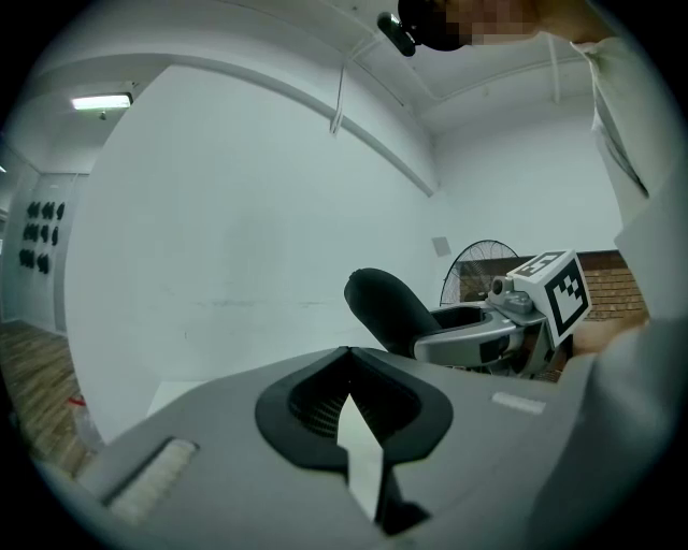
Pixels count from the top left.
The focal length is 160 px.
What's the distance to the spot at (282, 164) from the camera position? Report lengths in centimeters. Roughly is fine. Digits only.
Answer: 58
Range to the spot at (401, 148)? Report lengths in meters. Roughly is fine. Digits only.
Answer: 1.10
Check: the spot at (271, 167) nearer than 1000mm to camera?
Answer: yes
